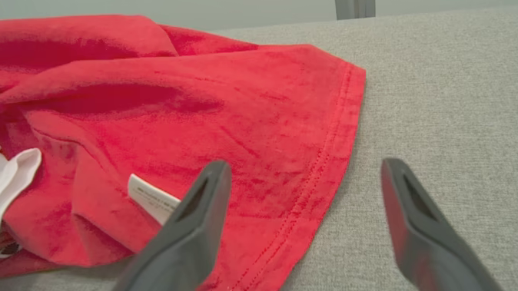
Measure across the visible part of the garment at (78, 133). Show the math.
Physical size ≈ 14.7 cm
Endpoints: (57, 266), (98, 16)
Apparent size = √((98 − 57)² + (266 − 16)²) = 253 px
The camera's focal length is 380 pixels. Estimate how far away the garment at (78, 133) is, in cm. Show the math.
Depth = focal length × physical size ÷ apparent size = 380 × 14.7 ÷ 253 = 22.1 cm
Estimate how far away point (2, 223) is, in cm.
20.3
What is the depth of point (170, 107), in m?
0.215
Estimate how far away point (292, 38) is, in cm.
39.8
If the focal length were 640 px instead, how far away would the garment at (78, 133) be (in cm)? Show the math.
Depth = focal length × physical size ÷ apparent size = 640 × 14.7 ÷ 253 = 37.2 cm
